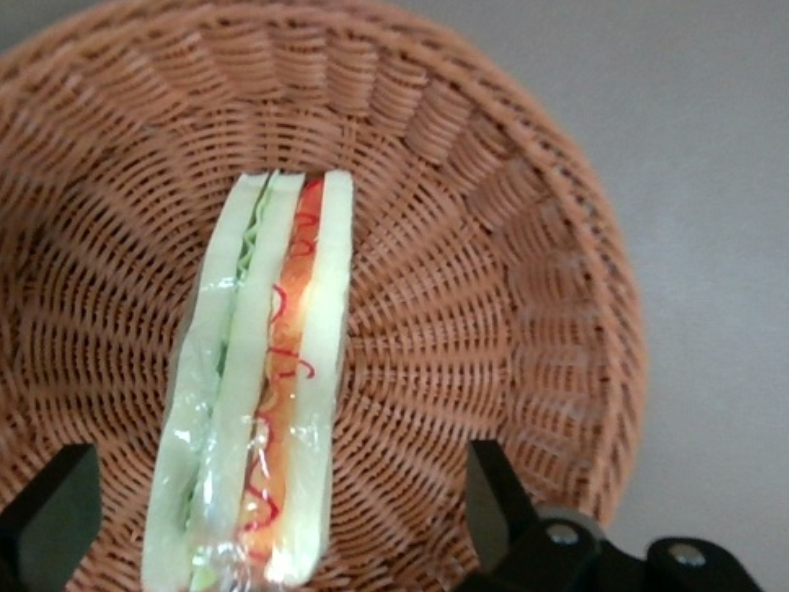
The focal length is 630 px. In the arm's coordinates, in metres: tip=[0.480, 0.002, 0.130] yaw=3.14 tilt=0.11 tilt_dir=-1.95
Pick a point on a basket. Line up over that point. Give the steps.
Basket: at (499, 265)
Spot straight below the gripper: (327, 435)
Offset right in the picture ≈ 0.073 m
Offset up in the picture ≈ 0.040 m
Picture right, in the arm's axes = (cos(yaw), sin(yaw)) = (cos(3.14), sin(3.14)) = (-1.000, 0.002)
Picture up, in the arm's axes = (-sin(yaw), cos(yaw)) = (-0.002, -1.000)
Move = offset right · picture right + offset up · picture up = 0.073 · (-1.000, 0.002) + 0.040 · (-0.002, -1.000) = (-0.073, -0.040) m
New position = tip + move = (0.480, 0.002) + (-0.073, -0.040) = (0.407, -0.038) m
Length of the move = √((-0.073)² + (-0.040)²) = 0.083 m
Already lined up (within 0.02 m)? 0.083 ≥ 0.02, so no
